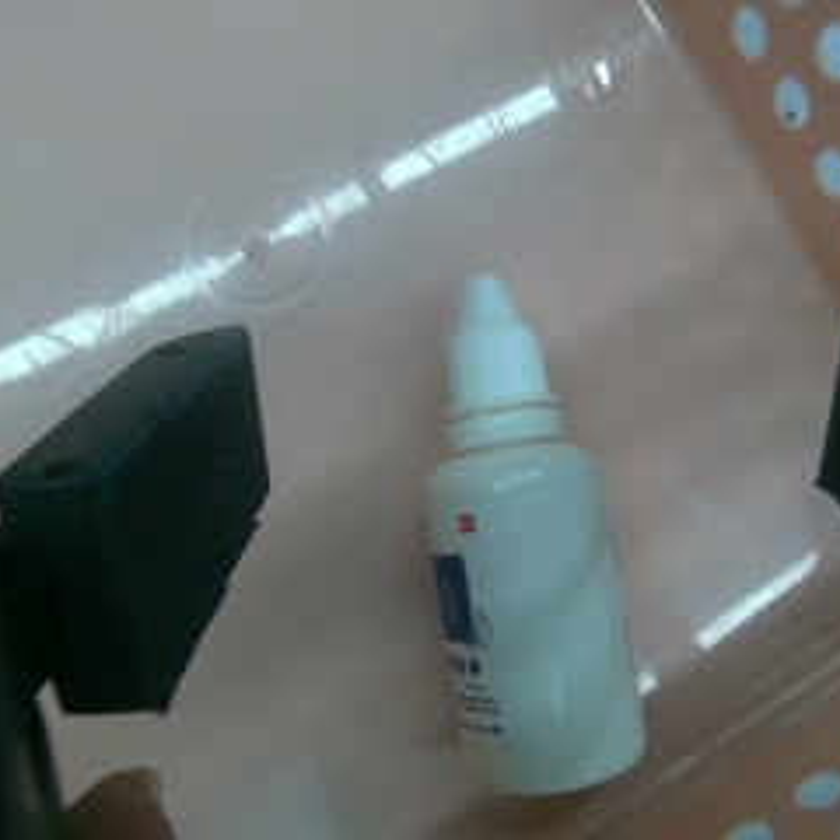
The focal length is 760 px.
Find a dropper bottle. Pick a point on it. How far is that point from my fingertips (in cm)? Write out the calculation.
Where the fingertips would meet: at (542, 387), depth ≈ 10.8 cm
Dropper bottle: at (530, 561), depth ≈ 11.9 cm
Ahead = object depth - fingertip depth = 11.9 - 10.8 = 1.1 cm
Right of the fingertips ≈ -0.1 cm
Down from the fingertips ≈ 2.7 cm
Straight-line distance = √(ahead² + right² + down²) = √(1.1² + (-0.1)² + 2.7²) = 2.9 cm
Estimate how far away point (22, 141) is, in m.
0.146
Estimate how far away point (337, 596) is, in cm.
14.4
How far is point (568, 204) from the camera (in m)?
0.154
